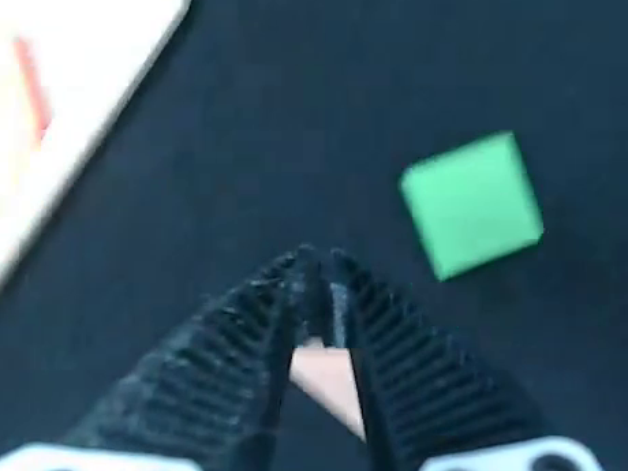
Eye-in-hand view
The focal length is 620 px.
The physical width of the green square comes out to 40 millimetres.
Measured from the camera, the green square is 198 millimetres away.
